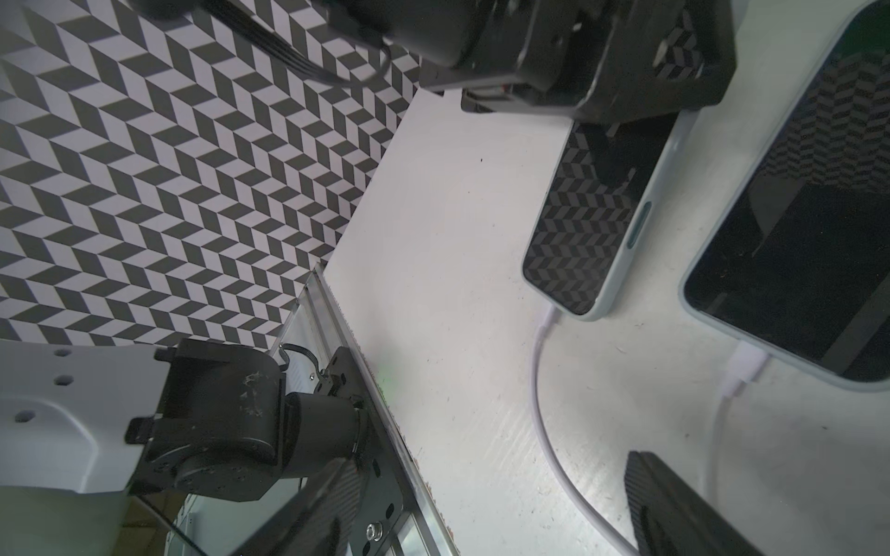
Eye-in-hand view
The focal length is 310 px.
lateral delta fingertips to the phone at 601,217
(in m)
Right by 0.079 meters.

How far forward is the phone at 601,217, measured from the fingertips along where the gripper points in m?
0.112 meters.

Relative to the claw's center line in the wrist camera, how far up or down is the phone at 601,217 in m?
Up by 0.042 meters.

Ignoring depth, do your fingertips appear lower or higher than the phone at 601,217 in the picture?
Lower.

